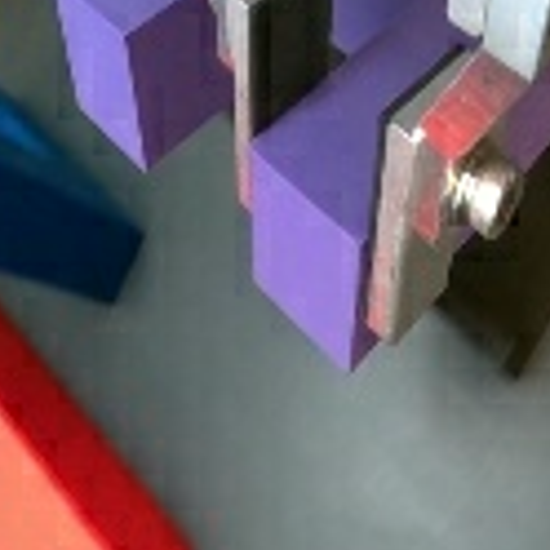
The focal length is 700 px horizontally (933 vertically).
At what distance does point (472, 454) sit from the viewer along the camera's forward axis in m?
0.25

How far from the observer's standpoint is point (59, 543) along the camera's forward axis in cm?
25.0

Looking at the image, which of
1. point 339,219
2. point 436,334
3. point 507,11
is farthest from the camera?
point 436,334

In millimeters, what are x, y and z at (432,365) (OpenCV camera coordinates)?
(59, 26, 257)

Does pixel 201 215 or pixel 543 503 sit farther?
pixel 201 215

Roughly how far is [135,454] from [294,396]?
0.08m

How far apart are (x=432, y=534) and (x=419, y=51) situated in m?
0.14

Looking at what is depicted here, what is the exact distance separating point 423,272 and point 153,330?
7.63 inches

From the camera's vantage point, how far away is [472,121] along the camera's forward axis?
11.7cm

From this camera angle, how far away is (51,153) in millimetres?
308

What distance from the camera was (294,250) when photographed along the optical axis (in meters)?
0.15

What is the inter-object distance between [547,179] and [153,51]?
0.461 ft

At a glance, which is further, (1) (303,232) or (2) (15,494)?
(2) (15,494)

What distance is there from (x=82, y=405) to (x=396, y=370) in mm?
147

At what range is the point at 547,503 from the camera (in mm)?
234

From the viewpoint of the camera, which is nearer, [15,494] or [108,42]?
[108,42]

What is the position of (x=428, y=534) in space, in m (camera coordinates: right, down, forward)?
(0.057, 0.072, 0.249)

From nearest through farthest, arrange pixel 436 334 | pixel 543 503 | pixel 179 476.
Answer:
1. pixel 543 503
2. pixel 436 334
3. pixel 179 476

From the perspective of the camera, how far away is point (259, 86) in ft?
0.49

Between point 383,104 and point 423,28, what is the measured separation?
0.97 inches

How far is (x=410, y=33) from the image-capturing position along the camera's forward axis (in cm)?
17.1

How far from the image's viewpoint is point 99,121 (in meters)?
0.20

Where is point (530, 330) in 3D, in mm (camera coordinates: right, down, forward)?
(88, 14, 237)
